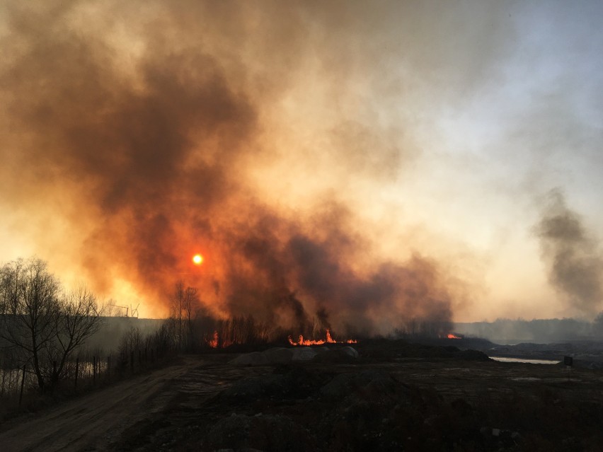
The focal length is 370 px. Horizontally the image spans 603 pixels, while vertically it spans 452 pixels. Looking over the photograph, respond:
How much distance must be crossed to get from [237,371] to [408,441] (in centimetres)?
3625

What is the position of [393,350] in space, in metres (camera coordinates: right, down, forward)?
(17.15, 23.31, 69.75)

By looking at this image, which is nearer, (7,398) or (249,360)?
(7,398)

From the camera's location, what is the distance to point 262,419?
14.7 m

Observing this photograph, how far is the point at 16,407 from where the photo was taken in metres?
21.7

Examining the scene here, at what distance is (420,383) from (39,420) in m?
27.5

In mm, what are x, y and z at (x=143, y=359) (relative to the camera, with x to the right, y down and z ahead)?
(-22515, 19040, 53062)

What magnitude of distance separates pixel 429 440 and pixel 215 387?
24.0 meters

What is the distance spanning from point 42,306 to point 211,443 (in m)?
25.2

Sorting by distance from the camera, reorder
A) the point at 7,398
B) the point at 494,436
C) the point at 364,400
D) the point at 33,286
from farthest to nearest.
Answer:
the point at 33,286, the point at 7,398, the point at 364,400, the point at 494,436

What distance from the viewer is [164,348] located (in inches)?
2518

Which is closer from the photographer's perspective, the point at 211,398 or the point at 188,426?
the point at 188,426

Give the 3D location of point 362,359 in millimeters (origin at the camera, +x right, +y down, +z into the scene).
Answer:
(9448, 20643, 57531)

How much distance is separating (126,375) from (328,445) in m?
31.4

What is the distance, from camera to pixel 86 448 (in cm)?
1420

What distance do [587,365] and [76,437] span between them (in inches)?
2767

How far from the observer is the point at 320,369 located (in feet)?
144

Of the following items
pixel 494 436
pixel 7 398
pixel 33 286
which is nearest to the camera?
pixel 494 436

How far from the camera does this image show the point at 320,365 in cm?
5053

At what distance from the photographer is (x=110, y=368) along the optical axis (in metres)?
40.6

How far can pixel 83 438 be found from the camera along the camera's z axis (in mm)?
15500

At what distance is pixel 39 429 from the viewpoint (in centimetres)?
1744

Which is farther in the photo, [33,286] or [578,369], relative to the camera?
[578,369]
